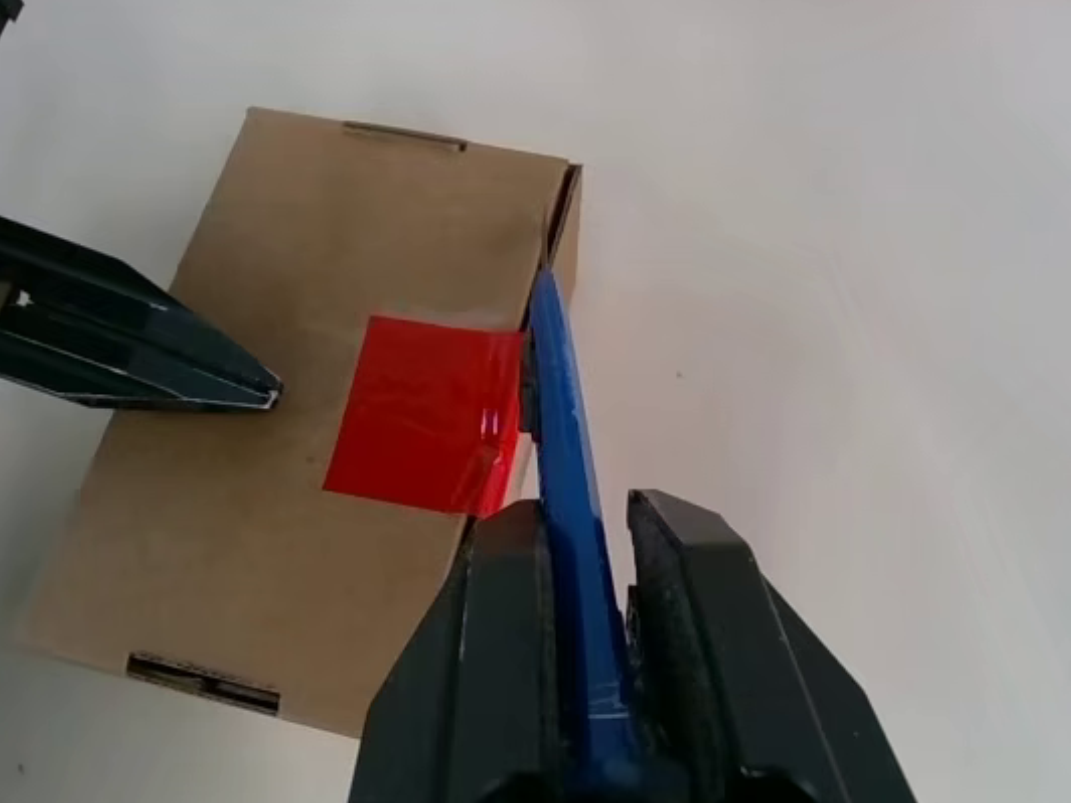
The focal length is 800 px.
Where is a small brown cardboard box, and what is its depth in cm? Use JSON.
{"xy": [208, 572], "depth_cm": 17.4}
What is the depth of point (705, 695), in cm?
6.2
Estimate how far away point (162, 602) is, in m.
0.17
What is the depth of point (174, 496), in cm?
18.0
